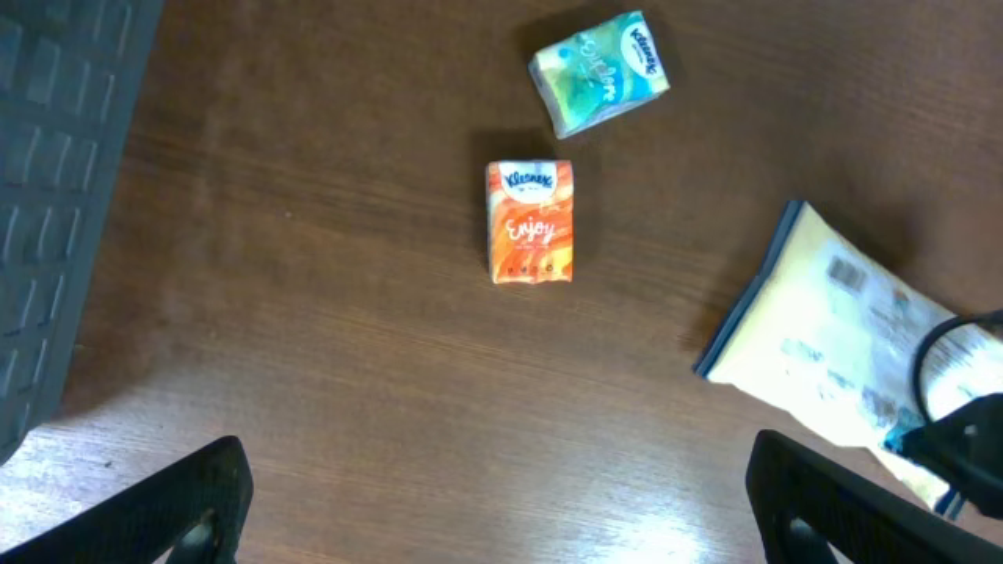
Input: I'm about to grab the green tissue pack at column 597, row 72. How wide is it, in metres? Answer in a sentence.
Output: The width of the green tissue pack at column 597, row 72 is 0.074 m.
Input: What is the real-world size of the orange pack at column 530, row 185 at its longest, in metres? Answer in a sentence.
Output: From one end to the other, the orange pack at column 530, row 185 is roughly 0.073 m.
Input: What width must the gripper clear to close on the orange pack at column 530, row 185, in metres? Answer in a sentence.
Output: The true width of the orange pack at column 530, row 185 is 0.050 m.
